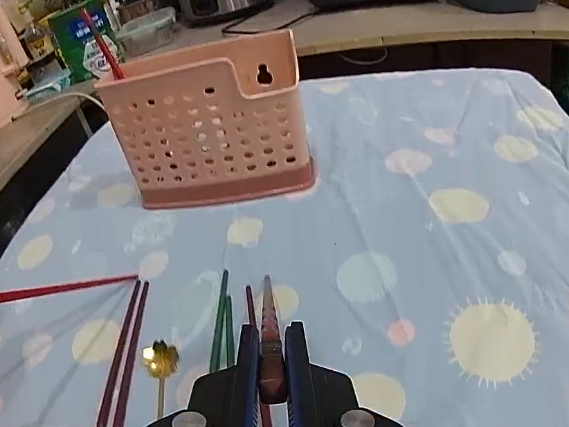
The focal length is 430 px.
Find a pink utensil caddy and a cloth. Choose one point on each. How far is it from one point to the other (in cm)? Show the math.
Pink utensil caddy: at (206, 121), depth ~ 37.3 cm
Cloth: at (460, 212), depth ~ 34.4 cm
Offset across the image ~ 23.5 cm
Depth offset = 37.3 - 34.4 = 2.9 cm
Straight-line distance = sqrt(offset across the image**2 + depth offset**2) = sqrt(23.5**2 + 2.9**2) = 23.7 cm
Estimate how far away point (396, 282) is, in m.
0.307
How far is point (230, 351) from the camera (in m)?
0.294
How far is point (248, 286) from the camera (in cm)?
33.6
